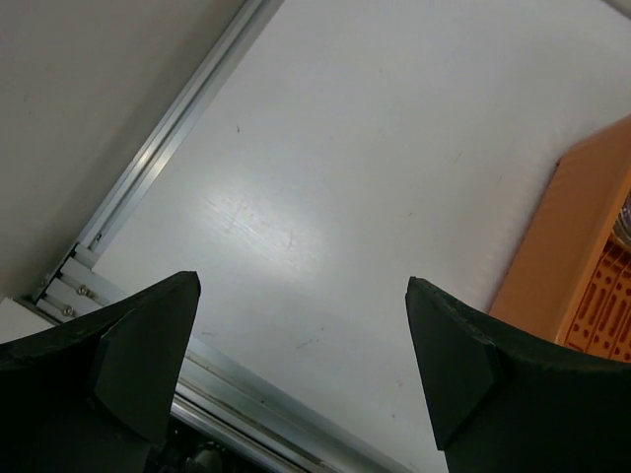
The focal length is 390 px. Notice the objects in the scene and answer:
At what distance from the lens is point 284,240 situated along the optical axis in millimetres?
479

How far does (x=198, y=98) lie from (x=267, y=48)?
109 mm

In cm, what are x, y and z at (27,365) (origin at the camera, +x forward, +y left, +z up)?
(6.3, 4.7, -2.1)

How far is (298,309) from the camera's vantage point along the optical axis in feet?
1.56

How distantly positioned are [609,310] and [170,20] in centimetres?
63.8

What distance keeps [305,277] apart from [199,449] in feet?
0.75

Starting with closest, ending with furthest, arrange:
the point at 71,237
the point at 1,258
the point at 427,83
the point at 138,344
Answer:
the point at 138,344 → the point at 1,258 → the point at 71,237 → the point at 427,83

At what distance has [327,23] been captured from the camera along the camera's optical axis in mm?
507

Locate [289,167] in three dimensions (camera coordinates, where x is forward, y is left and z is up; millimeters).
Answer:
(487, 33, 92)

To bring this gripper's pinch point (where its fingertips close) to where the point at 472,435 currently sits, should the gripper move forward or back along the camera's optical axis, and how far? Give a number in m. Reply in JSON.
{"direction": "back", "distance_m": 0.064}

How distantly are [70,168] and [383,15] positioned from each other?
0.43m

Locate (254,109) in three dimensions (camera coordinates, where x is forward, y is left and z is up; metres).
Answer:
(0.489, 0.077, 0.165)

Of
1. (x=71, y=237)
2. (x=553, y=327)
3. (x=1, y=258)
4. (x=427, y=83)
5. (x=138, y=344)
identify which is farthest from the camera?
(x=427, y=83)

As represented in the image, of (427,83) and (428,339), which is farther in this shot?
(427,83)

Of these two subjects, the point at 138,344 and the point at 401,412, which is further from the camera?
the point at 401,412

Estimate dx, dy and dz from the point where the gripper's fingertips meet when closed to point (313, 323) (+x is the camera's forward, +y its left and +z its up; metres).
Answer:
(0.325, -0.003, -0.086)

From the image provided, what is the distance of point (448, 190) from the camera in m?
0.51

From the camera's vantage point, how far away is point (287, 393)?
0.47m

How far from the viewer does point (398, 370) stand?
1.575 feet

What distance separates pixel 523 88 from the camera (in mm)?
527

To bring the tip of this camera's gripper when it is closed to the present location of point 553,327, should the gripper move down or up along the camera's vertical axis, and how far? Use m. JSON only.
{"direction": "down", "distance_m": 0.060}

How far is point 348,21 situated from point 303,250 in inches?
12.25

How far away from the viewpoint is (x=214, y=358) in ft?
1.53

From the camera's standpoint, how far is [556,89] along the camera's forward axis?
1.745 feet

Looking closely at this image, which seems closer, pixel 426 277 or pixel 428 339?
pixel 428 339

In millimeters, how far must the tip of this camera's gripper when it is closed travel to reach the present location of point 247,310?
335

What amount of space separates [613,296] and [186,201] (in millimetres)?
560
